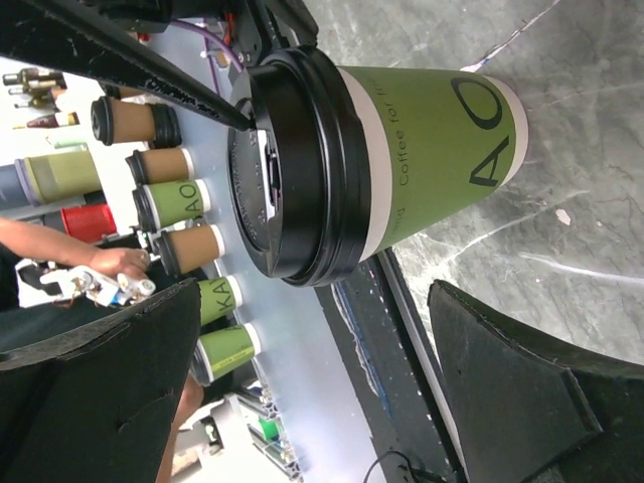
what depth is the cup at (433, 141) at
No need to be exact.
143 mm
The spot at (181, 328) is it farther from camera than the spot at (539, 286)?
no
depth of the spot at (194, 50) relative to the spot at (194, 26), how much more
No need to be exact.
155 mm
